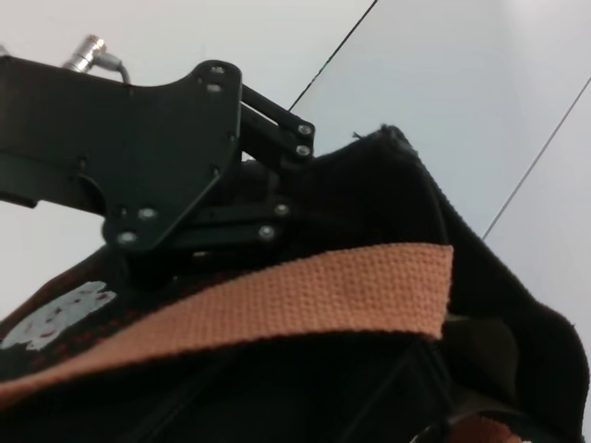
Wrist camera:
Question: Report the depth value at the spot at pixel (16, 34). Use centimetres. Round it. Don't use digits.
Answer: Sixty-four centimetres.

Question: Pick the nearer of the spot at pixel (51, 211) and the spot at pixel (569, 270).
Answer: The spot at pixel (569, 270).

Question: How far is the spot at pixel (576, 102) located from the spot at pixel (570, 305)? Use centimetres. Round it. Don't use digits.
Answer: Twenty-six centimetres.

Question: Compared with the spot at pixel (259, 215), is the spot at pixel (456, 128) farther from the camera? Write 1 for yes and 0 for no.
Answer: 1

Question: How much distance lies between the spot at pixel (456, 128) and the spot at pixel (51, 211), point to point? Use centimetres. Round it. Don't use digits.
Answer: Fifty-four centimetres.

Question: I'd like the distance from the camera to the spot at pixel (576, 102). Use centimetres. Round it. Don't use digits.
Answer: Sixty-seven centimetres.

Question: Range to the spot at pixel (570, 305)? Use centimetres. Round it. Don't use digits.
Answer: Fifty-five centimetres.

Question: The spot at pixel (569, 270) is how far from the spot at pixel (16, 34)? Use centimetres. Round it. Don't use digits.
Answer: Sixty-five centimetres.

